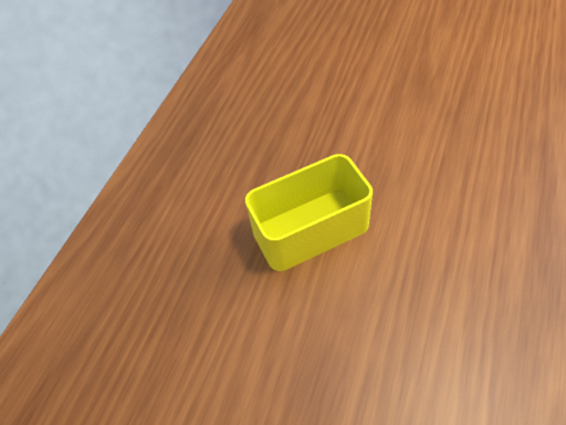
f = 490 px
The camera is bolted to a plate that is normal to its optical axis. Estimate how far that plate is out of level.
35 deg
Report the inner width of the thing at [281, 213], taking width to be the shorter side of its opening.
4 centimetres
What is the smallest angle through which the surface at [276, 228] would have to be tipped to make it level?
0 deg
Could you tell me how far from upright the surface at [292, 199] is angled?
0 deg
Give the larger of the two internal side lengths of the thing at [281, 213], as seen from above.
7 centimetres
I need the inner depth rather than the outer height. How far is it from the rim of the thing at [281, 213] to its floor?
4 centimetres
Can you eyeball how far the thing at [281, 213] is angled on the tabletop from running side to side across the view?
26 deg
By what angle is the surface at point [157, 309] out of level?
0 deg
